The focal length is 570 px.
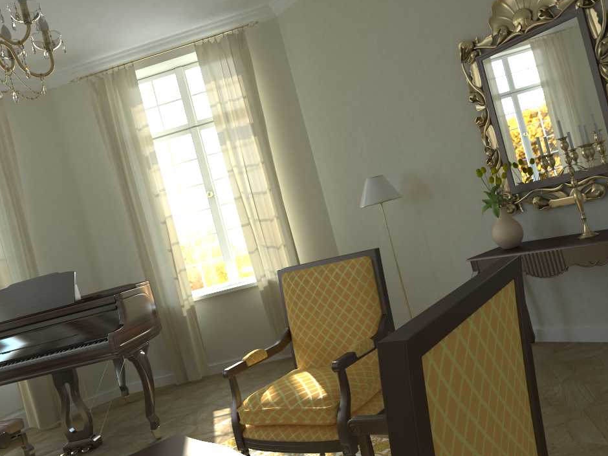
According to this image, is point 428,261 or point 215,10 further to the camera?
point 215,10

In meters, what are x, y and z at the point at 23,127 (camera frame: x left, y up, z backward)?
(3.02, 1.08, -6.17)

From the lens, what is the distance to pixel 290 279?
3.15m

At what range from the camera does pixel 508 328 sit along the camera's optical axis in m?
1.24

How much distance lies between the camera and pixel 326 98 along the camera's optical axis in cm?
566

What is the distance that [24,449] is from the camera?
3693mm

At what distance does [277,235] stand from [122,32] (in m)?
2.53

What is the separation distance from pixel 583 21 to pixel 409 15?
1.48 metres

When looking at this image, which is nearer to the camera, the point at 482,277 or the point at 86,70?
the point at 482,277

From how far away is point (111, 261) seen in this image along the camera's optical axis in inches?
250

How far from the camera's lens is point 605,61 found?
3.55m

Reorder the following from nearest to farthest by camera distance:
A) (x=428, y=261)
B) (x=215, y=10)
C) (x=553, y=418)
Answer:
(x=553, y=418), (x=428, y=261), (x=215, y=10)

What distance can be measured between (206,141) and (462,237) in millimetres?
3163

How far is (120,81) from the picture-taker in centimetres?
607

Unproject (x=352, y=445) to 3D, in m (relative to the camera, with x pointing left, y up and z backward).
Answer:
(-0.20, -0.90, -2.38)

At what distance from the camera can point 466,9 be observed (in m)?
4.26

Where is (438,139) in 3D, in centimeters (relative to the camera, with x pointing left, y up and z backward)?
(-110, 73, -471)

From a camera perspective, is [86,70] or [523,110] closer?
[523,110]

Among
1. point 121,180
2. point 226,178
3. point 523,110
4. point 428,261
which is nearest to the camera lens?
point 523,110

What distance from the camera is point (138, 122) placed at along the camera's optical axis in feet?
19.7

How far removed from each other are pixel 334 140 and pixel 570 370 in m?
3.07

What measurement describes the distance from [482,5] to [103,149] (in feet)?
13.7

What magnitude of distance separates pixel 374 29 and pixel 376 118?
76 cm
